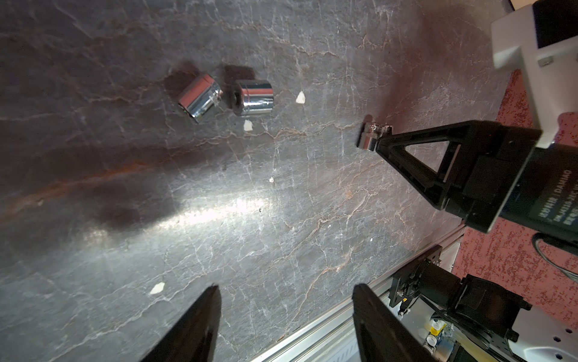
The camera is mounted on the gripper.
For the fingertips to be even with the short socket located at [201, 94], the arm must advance 0.050 meters.
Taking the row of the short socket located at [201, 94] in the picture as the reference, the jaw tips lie below it.
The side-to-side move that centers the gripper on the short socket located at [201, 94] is 0.044 meters to the left.
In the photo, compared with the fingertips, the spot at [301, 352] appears lower.
